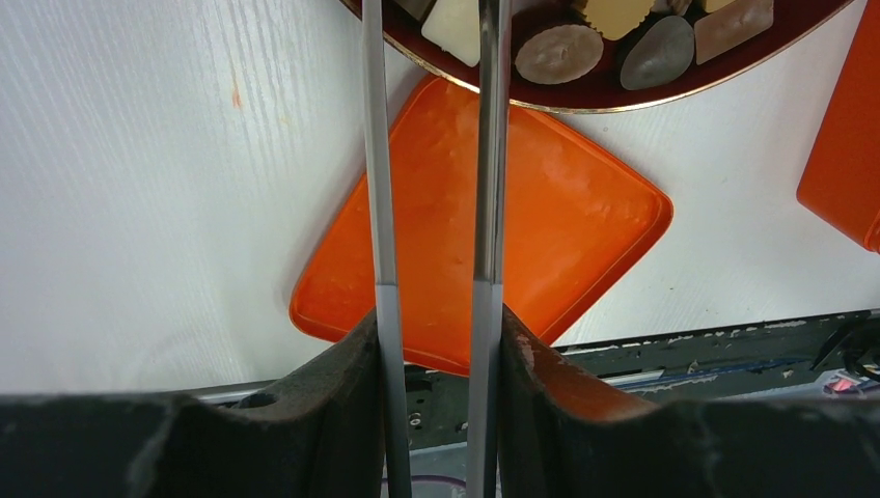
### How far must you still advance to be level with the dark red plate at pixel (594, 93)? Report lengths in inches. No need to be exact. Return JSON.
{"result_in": 4}

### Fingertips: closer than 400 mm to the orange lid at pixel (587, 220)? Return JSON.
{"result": true}

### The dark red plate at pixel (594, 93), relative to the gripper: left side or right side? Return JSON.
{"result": "right"}

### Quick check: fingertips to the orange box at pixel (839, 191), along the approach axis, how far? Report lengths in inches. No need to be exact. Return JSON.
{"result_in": 5}

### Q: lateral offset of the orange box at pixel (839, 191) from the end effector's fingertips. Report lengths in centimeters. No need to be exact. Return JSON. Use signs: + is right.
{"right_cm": 24}

